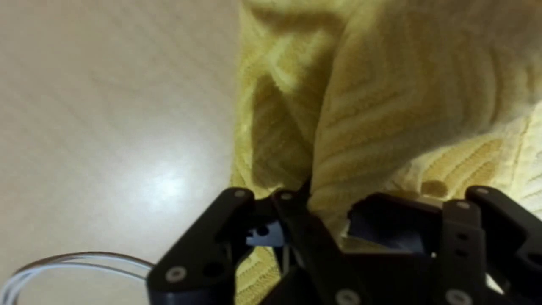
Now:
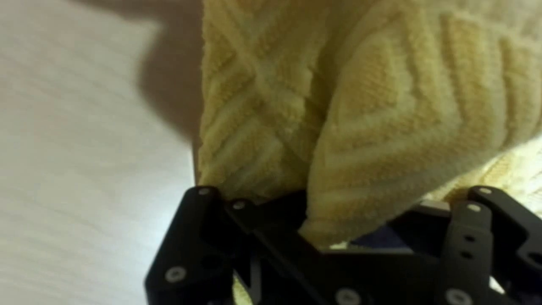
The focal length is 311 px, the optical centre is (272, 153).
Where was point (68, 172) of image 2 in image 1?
[87, 80]
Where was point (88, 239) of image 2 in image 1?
[82, 140]
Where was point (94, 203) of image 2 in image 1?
[98, 112]
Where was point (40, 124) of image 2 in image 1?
[80, 34]
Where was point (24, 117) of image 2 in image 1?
[70, 23]
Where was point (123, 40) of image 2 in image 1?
out of view
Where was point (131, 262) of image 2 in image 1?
[109, 171]
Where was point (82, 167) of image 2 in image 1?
[100, 80]
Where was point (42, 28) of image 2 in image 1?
out of view
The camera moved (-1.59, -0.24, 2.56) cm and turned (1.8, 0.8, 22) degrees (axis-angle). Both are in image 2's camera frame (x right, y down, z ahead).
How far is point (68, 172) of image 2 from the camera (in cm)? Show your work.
Match in image 1: (87, 80)
Lens distortion: small
Without the rotation = (87, 80) rotated by (-1.8, -0.8, -22) degrees = (70, 165)
Parallax in y = 165 - 172 = -7 px, too small to triangulate
Depth ≈ 13.6 cm
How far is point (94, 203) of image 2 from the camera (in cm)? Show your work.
Match in image 1: (98, 112)
Lens distortion: small
Without the rotation = (98, 112) rotated by (-1.8, -0.8, -22) degrees = (92, 191)
Parallax in y = 191 - 203 = -12 px
Pixels from centre = 191 - 153 = 38 px
Depth = (focal length × move down - pixels from centre × move ahead) / parallax = (311 × (-0.24) - 38 × 2.56) / (-12) = (-74.64 - 97.28) / (-12) = -171.92 / (-12) = 14.3 cm
